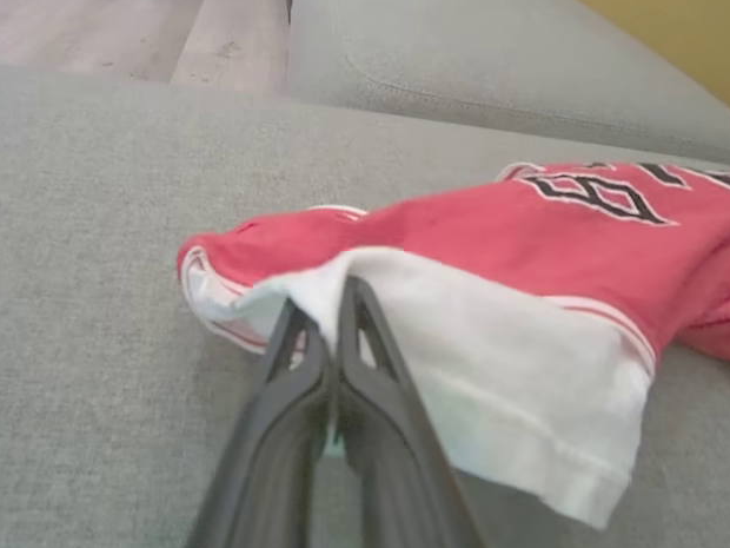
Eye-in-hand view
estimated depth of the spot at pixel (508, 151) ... 0.391 m
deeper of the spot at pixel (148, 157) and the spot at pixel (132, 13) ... the spot at pixel (132, 13)
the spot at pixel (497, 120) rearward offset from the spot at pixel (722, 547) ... 0.415 m
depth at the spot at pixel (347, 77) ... 0.604 m
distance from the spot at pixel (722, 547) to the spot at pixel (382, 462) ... 0.172 m
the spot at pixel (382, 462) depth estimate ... 0.071 m
